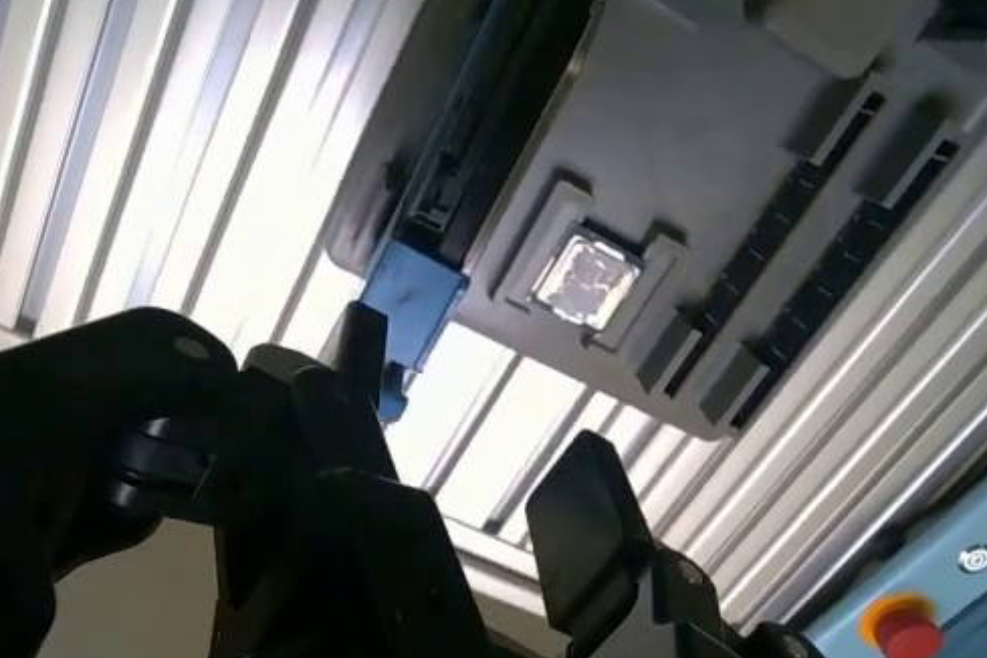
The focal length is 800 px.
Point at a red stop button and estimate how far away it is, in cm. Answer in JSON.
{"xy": [909, 634], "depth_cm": 38.9}
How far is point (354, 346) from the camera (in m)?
0.134
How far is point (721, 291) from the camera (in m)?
0.332
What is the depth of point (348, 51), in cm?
29.8
